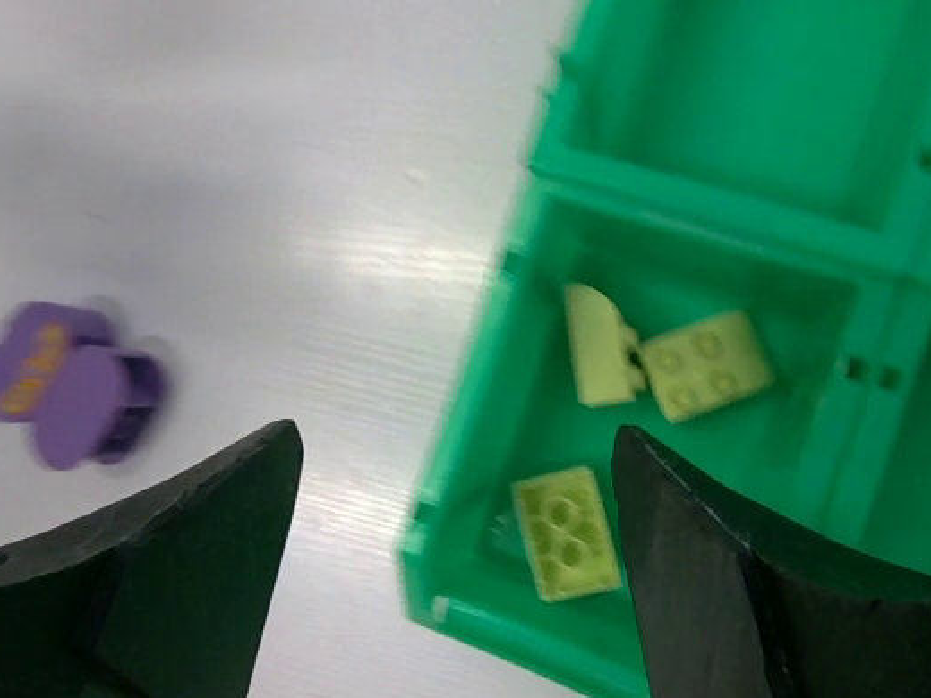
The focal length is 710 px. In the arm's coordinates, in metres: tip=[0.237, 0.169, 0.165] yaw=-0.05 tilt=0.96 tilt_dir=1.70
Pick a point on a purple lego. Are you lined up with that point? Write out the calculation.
Purple lego: at (102, 401)
Where the gripper would land if it went straight down: (556, 421)
Offset right in the image ≈ -0.199 m
Offset up in the image ≈ 0.009 m
Image right, in the arm's axes = (cos(yaw), sin(yaw)) = (cos(-0.05), sin(-0.05)) = (0.999, -0.050)
Image up, in the arm's axes = (-sin(yaw), cos(yaw)) = (0.050, 0.999)
Move = offset right · image right + offset up · image up = -0.199 · (0.999, -0.050) + 0.009 · (0.050, 0.999) = (-0.198, 0.019) m
Target = tip + move = (0.237, 0.169) + (-0.198, 0.019) = (0.039, 0.188) m
Length of the move = √((-0.198)² + 0.019²) = 0.199 m
Lined up (within 0.02 m)? 0.199 ≥ 0.02, so no
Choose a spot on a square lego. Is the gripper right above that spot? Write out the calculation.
Square lego: at (708, 366)
Where the gripper would land if it went straight down: (556, 421)
Offset right in the image ≈ 0.059 m
Offset up in the image ≈ 0.022 m
Image right, in the arm's axes = (cos(yaw), sin(yaw)) = (cos(-0.05), sin(-0.05)) = (0.999, -0.050)
Image up, in the arm's axes = (-sin(yaw), cos(yaw)) = (0.050, 0.999)
Move = offset right · image right + offset up · image up = 0.059 · (0.999, -0.050) + 0.022 · (0.050, 0.999) = (0.060, 0.019) m
Target = tip + move = (0.237, 0.169) + (0.060, 0.019) = (0.297, 0.188) m
Length of the move = √(0.060² + 0.019²) = 0.063 m
Lined up (within 0.02 m)? 0.063 ≥ 0.02, so no
